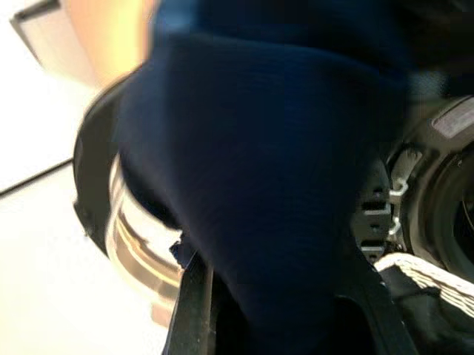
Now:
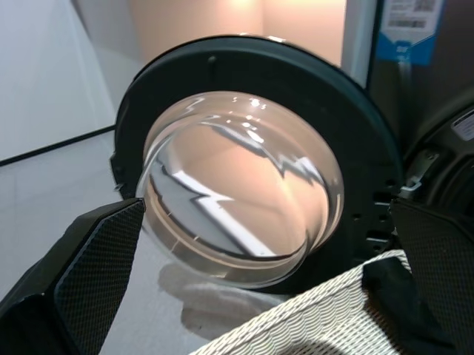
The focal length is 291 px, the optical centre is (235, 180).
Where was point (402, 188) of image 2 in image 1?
[390, 194]
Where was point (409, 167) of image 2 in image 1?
[392, 168]
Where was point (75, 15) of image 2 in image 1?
[19, 45]
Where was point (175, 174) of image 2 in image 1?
[147, 215]
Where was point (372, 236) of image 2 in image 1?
[367, 246]
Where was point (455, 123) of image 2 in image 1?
[434, 121]
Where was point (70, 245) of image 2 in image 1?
on the gripper
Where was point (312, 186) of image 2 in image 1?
hidden
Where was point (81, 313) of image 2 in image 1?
on the gripper
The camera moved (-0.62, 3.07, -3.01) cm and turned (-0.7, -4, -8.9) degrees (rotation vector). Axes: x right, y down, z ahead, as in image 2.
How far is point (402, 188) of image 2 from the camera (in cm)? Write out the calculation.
In image 1: (390, 194)
Lens distortion: small
Without the rotation = (390, 194) rotated by (0.7, 4, 8.9) degrees = (413, 217)
Parallax in y = 217 - 188 = 29 px
Pixels from centre = 217 - 180 = 37 px
Depth = (focal length * move down - pixels from centre * move ahead) / parallax = (291 * 3.07 - 37 * (-3.01)) / 29 = (893.37 - (-111.37)) / 29 = 1004.74 / 29 = 34.6 cm
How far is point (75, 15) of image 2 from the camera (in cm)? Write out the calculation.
In image 1: (19, 45)
Lens distortion: small
Without the rotation = (19, 45) rotated by (0.7, 4, 8.9) degrees = (70, 18)
Parallax in x = 70 - 75 = -5 px, too small to triangulate
Depth ~ 118.7 cm
